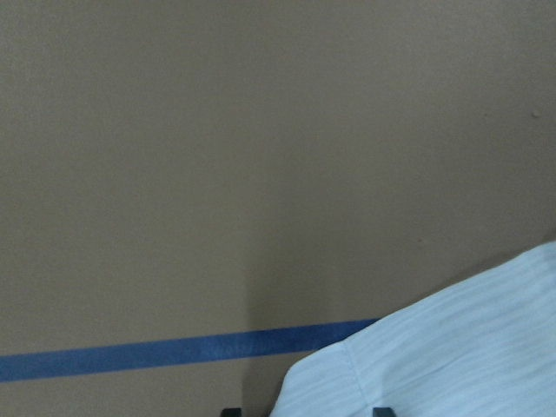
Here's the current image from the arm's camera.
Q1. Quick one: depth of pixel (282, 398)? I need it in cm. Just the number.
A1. 15.7

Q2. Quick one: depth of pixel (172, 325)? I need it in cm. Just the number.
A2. 15.9

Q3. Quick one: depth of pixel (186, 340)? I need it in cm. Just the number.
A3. 15.9

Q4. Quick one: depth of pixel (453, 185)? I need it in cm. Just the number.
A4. 16.5

